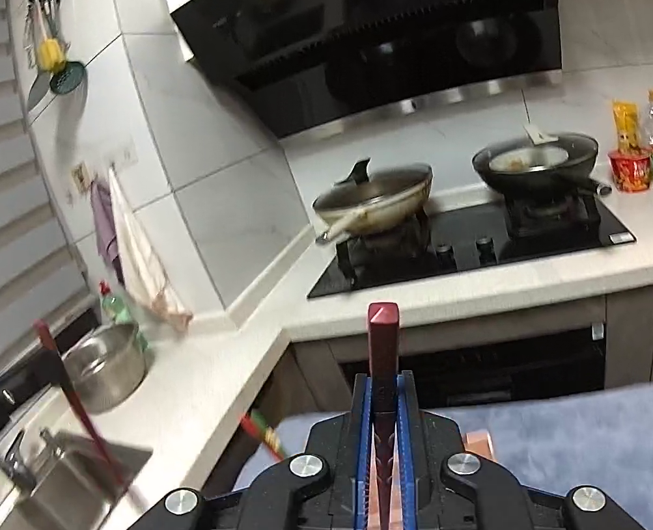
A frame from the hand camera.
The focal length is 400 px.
Depth estimate for the spot at (211, 99), please.
1013mm

Depth estimate for the spot at (302, 308), please.
939mm

Depth estimate for the spot at (452, 155), please.
1181mm

Depth estimate for the spot at (527, 142), please.
920mm

Depth estimate for the spot at (527, 347), please.
743mm

